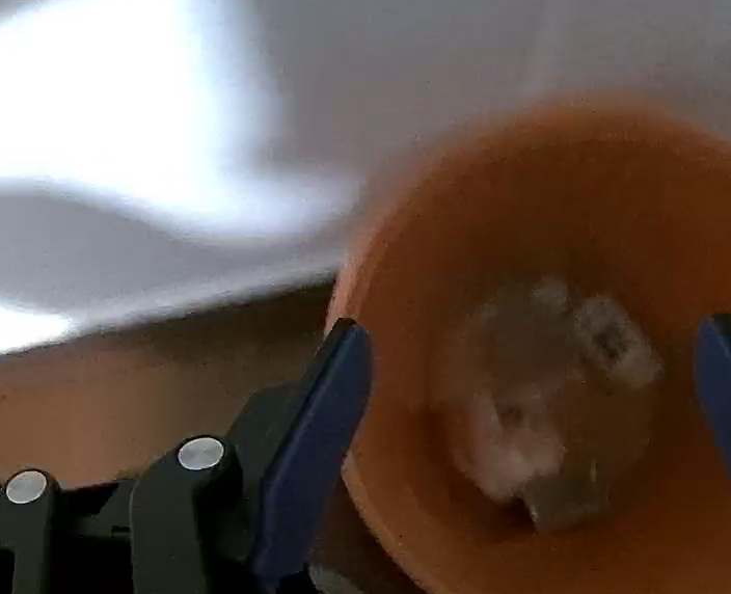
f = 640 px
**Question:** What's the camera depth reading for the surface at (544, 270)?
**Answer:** About 44.8cm

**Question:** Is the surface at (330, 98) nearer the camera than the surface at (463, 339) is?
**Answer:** Yes

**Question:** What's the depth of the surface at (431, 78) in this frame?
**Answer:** About 23.3cm

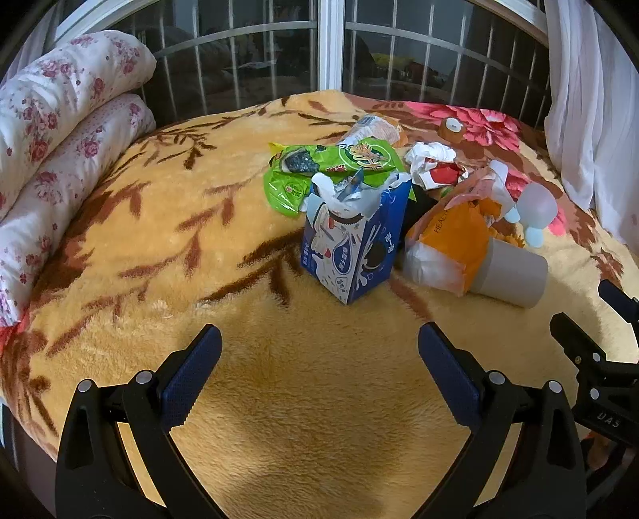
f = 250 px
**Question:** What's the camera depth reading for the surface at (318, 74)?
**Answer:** About 45.1cm

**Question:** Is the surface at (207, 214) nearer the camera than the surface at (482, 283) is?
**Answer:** No

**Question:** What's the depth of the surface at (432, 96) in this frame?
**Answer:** About 57.5cm

